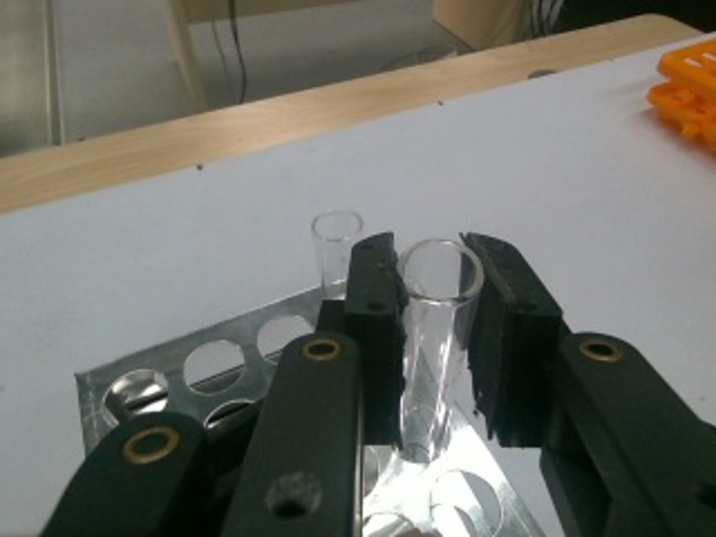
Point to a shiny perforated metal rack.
186,374
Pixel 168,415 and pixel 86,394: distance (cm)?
10.2 centimetres
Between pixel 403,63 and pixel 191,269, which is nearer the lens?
Pixel 191,269
